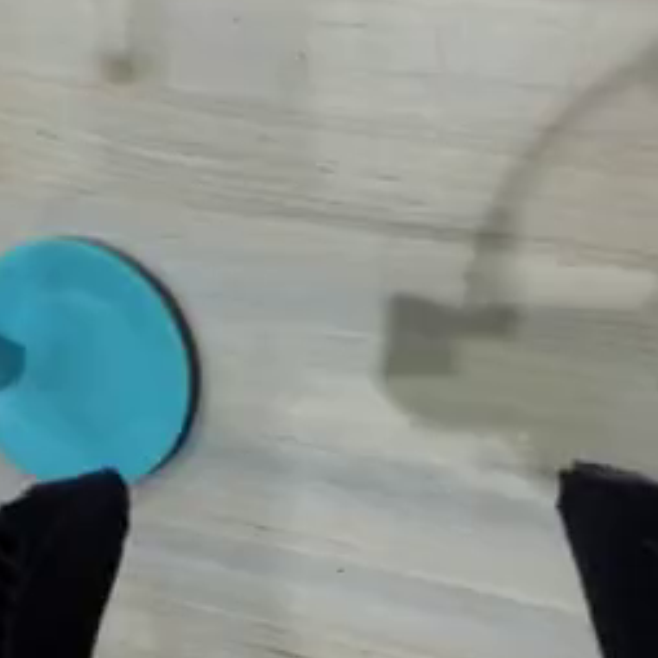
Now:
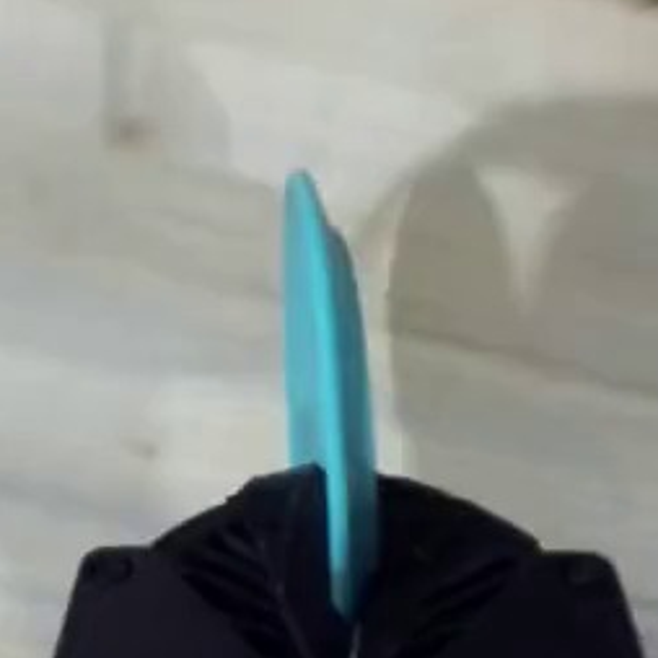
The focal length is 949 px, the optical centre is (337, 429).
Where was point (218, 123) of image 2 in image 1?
[204, 46]
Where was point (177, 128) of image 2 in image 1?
[166, 57]
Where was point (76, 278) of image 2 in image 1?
[93, 221]
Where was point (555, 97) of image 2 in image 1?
out of view
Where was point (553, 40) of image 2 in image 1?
out of view
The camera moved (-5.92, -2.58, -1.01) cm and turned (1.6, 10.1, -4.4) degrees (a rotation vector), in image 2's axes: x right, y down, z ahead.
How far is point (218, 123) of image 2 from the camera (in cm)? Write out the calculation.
In image 1: (204, 46)
Lens distortion: small
With the camera's turn undone = (204, 46) rotated by (-1.6, -10.1, 4.4) degrees = (60, 47)
Parallax in x = 60 - 218 = -158 px
Pixels from centre = 60 - 337 = -277 px
Depth = (focal length * move right - pixels from centre * move ahead) / parallax = (949 * (-5.92) - (-277) * (-1.01)) / (-158) = (-5618.08 - 279.77) / (-158) = -5897.85 / (-158) = 37.3 cm
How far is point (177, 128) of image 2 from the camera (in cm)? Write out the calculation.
In image 1: (166, 57)
Lens distortion: small
With the camera's turn undone = (166, 57) rotated by (-1.6, -10.1, 4.4) degrees = (19, 52)
Parallax in x = 19 - 177 = -158 px
Pixels from centre = 19 - 337 = -318 px
Depth = (focal length * move right - pixels from centre * move ahead) / parallax = (949 * (-5.92) - (-318) * (-1.01)) / (-158) = (-5618.08 - 321.18) / (-158) = -5939.26 / (-158) = 37.6 cm
